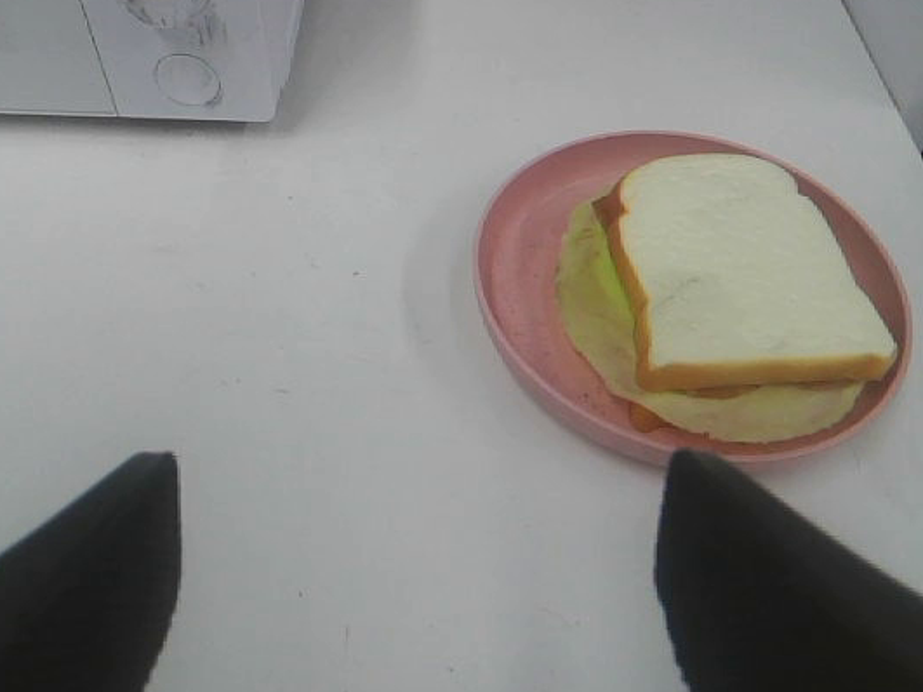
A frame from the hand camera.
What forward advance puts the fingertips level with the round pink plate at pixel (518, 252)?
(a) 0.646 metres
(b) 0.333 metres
(b) 0.333 metres
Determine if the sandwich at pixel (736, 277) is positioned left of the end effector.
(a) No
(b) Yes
(a) No
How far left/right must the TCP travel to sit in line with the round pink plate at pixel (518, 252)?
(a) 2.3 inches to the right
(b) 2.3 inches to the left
(a) 2.3 inches to the right
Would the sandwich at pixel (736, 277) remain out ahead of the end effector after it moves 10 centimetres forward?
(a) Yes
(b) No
(a) Yes
